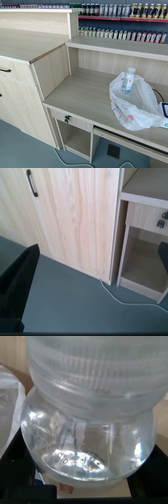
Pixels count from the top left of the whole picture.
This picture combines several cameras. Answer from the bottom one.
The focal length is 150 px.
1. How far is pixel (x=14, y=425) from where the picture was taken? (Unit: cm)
~37.8 centimetres
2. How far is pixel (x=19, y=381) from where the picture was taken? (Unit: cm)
~49.4 centimetres
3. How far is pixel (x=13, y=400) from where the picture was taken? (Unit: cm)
~44.6 centimetres
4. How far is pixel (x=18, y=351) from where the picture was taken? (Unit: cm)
~42.0 centimetres
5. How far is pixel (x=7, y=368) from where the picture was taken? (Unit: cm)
~47.4 centimetres
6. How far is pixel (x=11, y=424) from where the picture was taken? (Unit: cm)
~42.5 centimetres
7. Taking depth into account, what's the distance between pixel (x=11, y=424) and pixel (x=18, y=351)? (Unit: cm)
~21.5 centimetres
